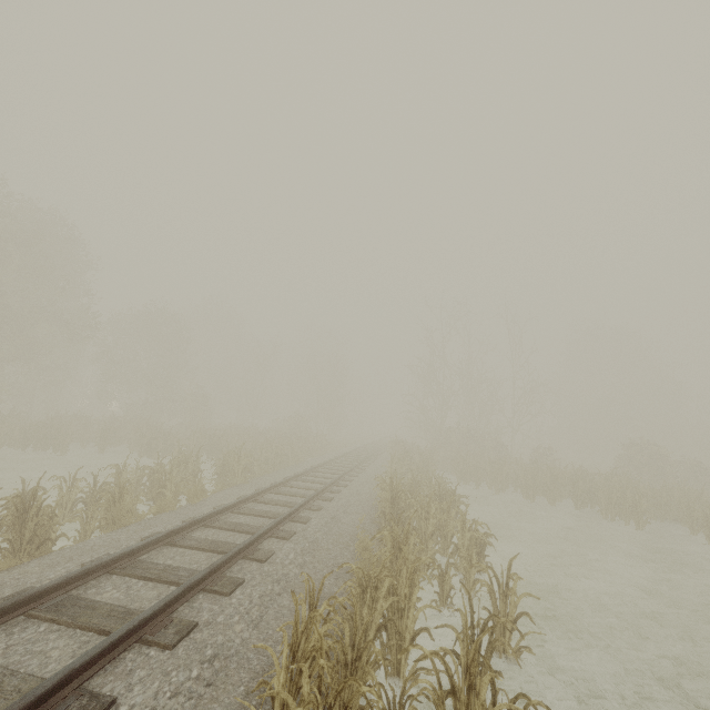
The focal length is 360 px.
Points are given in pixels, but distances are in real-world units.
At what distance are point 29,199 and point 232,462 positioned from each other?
23.7 metres

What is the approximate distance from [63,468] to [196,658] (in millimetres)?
17206

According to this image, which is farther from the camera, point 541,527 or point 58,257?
point 58,257

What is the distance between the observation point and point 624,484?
16.1 m

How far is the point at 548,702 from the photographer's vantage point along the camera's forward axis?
200 inches

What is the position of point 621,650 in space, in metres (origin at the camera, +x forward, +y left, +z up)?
(6.47, -4.86, -5.39)

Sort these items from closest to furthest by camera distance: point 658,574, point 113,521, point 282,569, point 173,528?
point 282,569 < point 173,528 < point 113,521 < point 658,574

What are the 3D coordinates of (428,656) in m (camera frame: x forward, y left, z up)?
(3.34, -0.69, -2.83)

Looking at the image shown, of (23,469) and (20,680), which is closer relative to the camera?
(20,680)

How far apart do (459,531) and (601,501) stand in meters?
10.7

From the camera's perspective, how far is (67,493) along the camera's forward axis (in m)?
9.33

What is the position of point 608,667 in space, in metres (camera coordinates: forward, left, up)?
(5.97, -4.26, -5.25)

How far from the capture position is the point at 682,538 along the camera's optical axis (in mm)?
13664

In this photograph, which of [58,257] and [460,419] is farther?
[460,419]

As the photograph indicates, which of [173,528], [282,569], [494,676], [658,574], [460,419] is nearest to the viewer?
[494,676]

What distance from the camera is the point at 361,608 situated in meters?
4.91

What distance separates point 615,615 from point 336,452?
20419mm

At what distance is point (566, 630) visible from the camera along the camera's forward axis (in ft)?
22.9

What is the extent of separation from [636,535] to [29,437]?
93.4 feet

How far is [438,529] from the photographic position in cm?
904

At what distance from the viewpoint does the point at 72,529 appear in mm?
9820

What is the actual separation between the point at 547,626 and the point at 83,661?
25.7 ft
